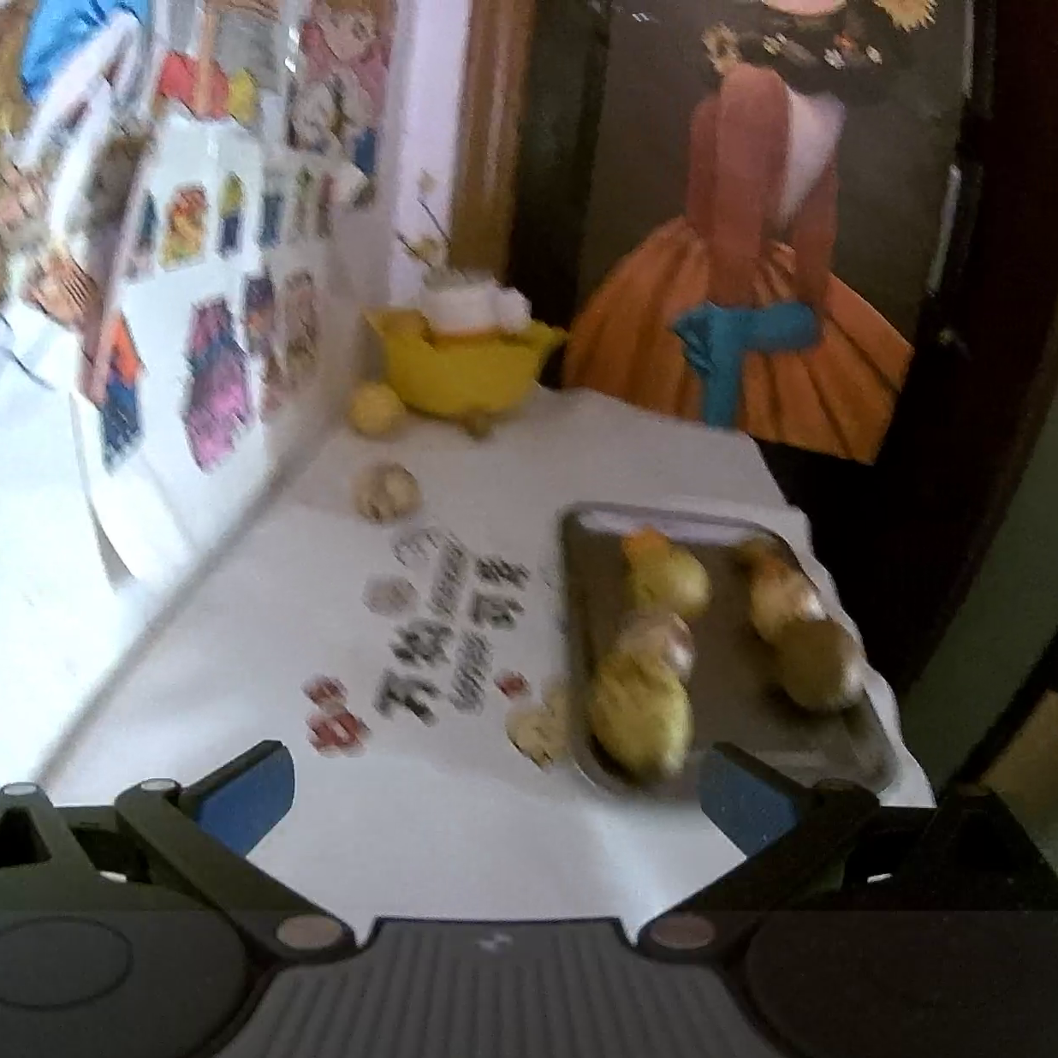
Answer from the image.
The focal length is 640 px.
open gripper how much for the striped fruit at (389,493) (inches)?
2.1 inches
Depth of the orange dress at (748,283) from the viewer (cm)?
86.9 centimeters
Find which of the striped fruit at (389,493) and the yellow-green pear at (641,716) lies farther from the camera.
the striped fruit
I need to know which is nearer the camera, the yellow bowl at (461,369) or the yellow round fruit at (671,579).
the yellow round fruit
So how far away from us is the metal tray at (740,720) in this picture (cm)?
36.2 centimeters
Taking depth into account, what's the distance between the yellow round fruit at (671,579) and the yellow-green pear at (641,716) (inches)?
4.9 inches
